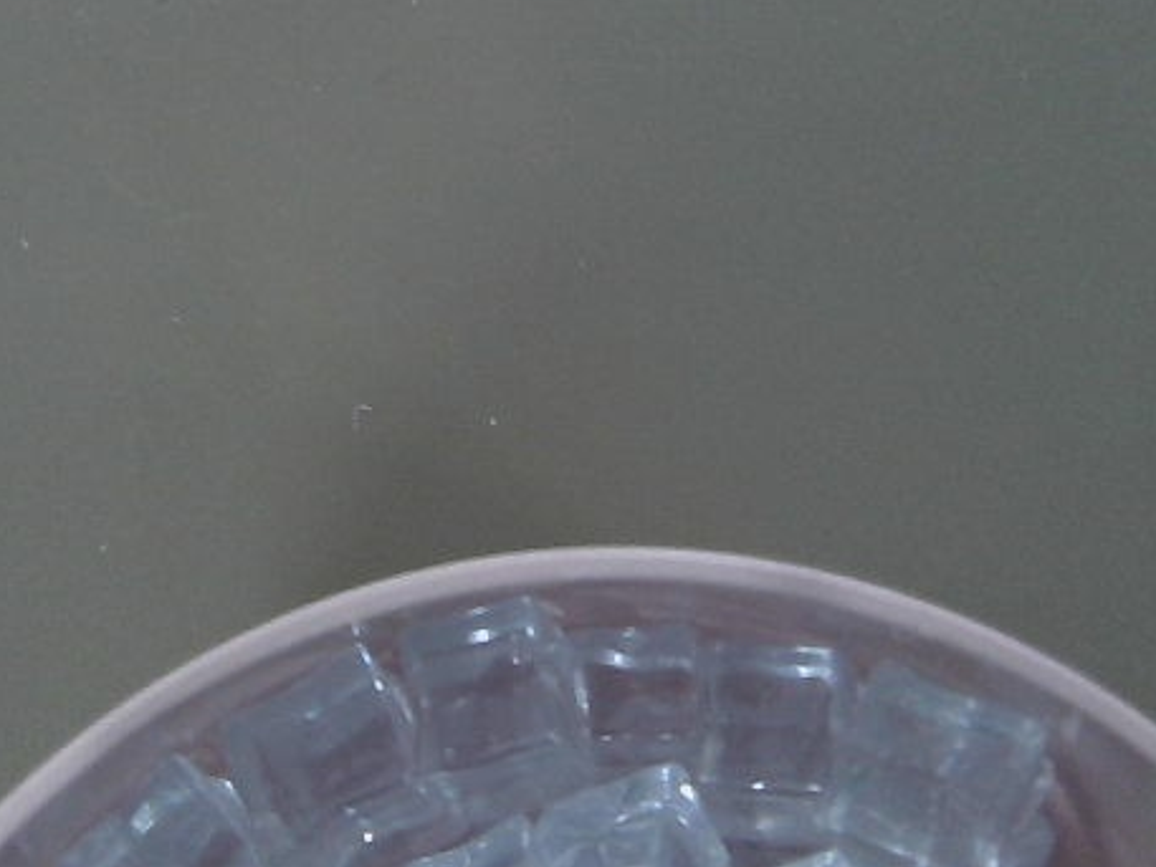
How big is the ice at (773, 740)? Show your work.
Physical span ~ 2.7 cm
Opposite edges: (767, 842), (779, 648)
Span in pixels = sqrt((779 - 767)**2 + (842 - 648)**2) = 194 px
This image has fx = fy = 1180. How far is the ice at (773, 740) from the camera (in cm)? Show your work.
Distance from the camera = focal length * physical span / span in pixels = 1180 * 2.7 / 194 = 16.4 cm
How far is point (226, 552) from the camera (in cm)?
22.6
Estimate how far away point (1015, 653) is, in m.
0.22
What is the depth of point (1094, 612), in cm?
22.5
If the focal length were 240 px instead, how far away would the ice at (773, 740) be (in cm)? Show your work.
Distance from the camera = focal length * physical span / span in pixels = 240 * 2.7 / 194 = 3.3 cm
